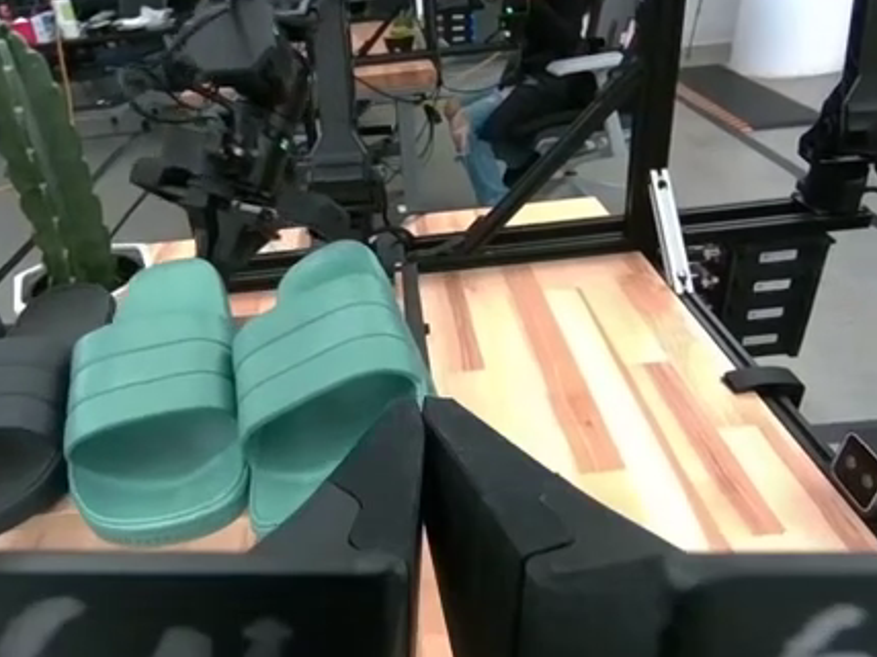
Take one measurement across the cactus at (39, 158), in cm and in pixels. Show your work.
Actual span ≈ 6.6 cm
Opposite edges: (9, 171), (81, 142)
Span in pixels = √((81 − 9)² + (171 − 142)²) = 78 px
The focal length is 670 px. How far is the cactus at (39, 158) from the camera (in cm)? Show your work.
Depth = focal length × actual span / span in pixels = 670 × 6.6 / 78 = 56.7 cm
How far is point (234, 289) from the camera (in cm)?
87.5
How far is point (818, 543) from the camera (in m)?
0.46
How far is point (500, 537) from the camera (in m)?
0.06
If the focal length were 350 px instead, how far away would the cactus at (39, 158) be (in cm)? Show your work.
Depth = focal length × actual span / span in pixels = 350 × 6.6 / 78 = 29.6 cm
